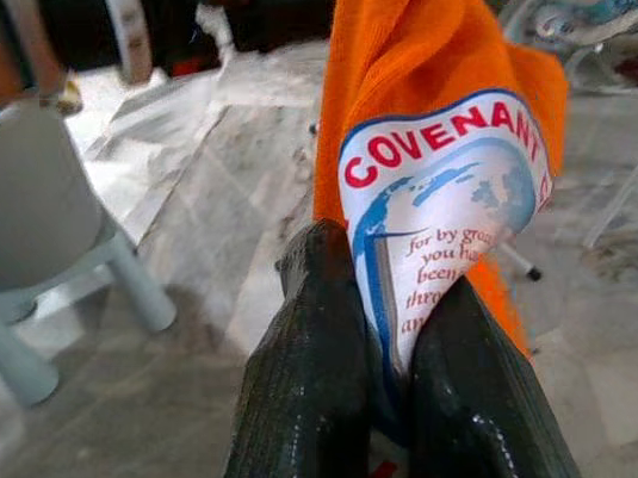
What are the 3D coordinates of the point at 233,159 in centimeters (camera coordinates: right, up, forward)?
(-24.4, 22.6, 137.7)

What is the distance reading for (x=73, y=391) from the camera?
95.0 centimetres

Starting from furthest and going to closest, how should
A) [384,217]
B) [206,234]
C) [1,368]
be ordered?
1. [206,234]
2. [1,368]
3. [384,217]

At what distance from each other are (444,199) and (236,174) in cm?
129.6

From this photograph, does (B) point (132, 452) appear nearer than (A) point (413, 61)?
No

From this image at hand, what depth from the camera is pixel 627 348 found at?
0.954 meters

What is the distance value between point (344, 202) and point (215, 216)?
119.0 cm

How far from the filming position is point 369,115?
0.272 feet

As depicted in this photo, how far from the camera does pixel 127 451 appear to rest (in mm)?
882

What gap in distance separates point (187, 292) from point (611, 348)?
2.904 feet

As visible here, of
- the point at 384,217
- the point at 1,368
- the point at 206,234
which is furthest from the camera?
the point at 206,234

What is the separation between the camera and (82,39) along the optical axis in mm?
190

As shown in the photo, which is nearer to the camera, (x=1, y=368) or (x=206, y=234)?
(x=1, y=368)

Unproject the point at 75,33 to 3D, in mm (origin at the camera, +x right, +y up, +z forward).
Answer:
(-94, 80, 188)

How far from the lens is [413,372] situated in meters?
0.063

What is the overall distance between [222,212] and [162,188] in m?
0.198

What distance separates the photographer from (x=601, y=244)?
1126 millimetres

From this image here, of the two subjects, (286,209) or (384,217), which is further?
(286,209)

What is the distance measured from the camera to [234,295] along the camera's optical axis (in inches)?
42.34

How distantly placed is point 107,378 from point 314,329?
1.028 metres

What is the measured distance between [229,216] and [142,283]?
341mm

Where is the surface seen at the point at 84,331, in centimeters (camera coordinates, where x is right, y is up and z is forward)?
(-49.6, -19.6, 103.3)

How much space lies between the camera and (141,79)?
206 mm
